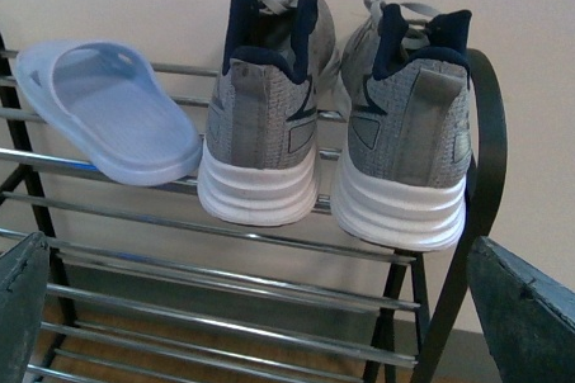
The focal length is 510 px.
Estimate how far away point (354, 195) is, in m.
0.301
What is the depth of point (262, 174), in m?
0.309
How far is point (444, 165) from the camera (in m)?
0.269
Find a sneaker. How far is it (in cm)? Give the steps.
Location: (258, 178)
Edges: (213, 94), (316, 110)
Size in pixels = √((316 - 213)² + (110 - 94)²) = 104 px
True size ≈ 6.4 cm
Depth = focal length × true size / size in pixels = 510 × 6.4 / 104 = 31.4 cm
